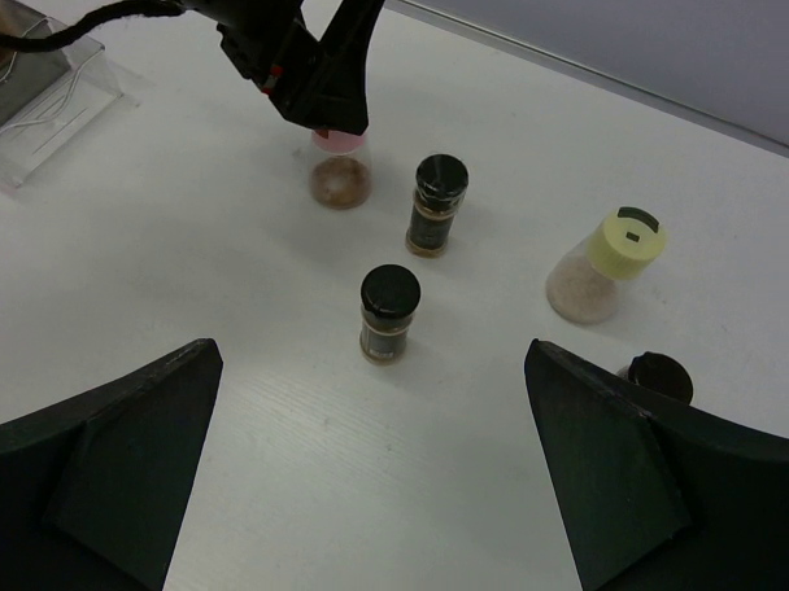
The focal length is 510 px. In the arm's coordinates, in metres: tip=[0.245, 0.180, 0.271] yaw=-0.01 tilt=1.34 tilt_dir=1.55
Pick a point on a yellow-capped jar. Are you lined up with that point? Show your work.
Yellow-capped jar: at (601, 274)
Where the gripper would land if lowered vertically: (363, 471)
Offset right in the picture ≈ 0.181 m
Offset up in the picture ≈ 0.134 m
Picture right, in the arm's axes = (cos(yaw), sin(yaw)) = (cos(-0.01), sin(-0.01)) = (1.000, -0.010)
Picture up, in the arm's axes = (-sin(yaw), cos(yaw)) = (0.010, 1.000)
Move = offset right · picture right + offset up · picture up = 0.181 · (1.000, -0.010) + 0.134 · (0.010, 1.000) = (0.182, 0.132) m
Goal = tip + move = (0.245, 0.180) + (0.182, 0.132) = (0.427, 0.312) m
Length of the move = √(0.182² + 0.132²) = 0.225 m
Lined up (within 0.02 m)? 0.225 ≥ 0.02, so no
